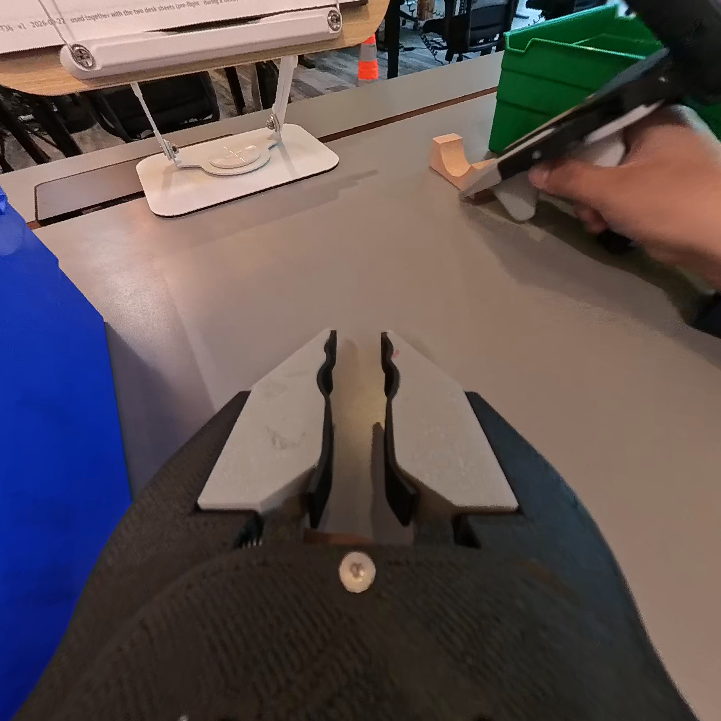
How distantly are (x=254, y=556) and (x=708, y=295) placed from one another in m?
0.346

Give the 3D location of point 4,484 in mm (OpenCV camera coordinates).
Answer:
(-106, 37, 90)

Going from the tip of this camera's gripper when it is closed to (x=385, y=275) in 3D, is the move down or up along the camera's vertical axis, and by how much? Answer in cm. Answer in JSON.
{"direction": "up", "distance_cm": 5.9}

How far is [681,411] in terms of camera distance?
180 mm

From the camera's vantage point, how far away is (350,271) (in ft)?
0.863

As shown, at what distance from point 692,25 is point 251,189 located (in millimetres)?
348

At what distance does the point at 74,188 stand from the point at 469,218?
1.523 feet

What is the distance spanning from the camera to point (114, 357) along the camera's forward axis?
21.9cm

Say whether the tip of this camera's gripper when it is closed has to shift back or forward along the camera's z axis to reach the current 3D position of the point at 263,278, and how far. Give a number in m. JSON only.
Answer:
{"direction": "forward", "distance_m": 0.109}

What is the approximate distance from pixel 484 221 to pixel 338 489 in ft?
0.916

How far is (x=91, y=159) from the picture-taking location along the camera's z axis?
0.410m

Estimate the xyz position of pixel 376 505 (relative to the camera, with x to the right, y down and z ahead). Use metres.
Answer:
(0.008, 0.075, 0.158)

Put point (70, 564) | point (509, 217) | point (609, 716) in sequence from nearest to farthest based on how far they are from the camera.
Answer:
point (609, 716) < point (70, 564) < point (509, 217)

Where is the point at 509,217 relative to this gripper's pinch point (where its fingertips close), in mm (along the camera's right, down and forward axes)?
(148, -128, 147)

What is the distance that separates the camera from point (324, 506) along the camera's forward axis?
0.152 m

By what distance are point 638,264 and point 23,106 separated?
3981mm

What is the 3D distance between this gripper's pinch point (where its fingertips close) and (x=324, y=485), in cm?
9.2

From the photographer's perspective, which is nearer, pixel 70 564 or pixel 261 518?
pixel 261 518

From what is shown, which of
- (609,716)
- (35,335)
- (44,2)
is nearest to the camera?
(609,716)

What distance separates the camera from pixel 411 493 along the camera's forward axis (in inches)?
2.72

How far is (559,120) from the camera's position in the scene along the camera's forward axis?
24.7 centimetres

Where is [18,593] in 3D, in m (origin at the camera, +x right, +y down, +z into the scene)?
(-0.093, 0.063, 0.082)

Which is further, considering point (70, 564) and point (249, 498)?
point (70, 564)

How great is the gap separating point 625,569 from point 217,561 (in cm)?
18.1

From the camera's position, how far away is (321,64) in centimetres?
345.0

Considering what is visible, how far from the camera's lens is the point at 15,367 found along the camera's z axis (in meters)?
0.116

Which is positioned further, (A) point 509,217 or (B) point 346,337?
(A) point 509,217
